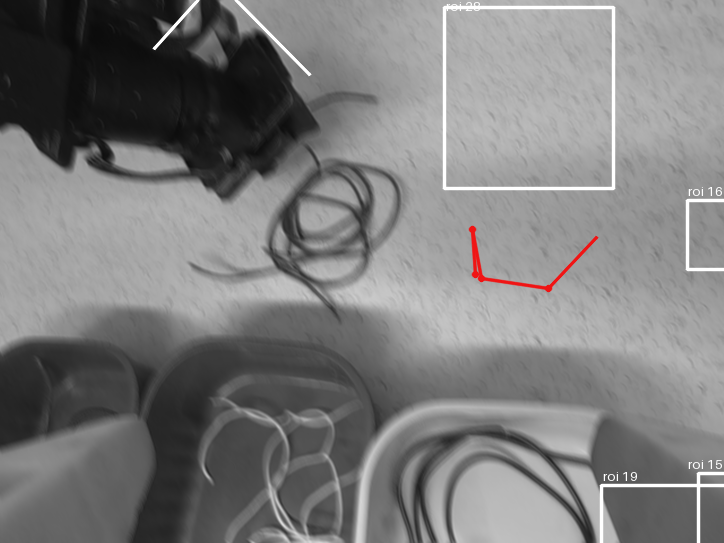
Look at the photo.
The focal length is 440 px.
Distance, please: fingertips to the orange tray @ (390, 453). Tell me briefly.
The orange tray @ (390, 453) is 18cm away.
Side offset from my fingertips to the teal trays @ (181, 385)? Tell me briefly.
Just about 13cm to the left.
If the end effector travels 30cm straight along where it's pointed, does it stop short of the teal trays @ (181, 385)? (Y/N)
N
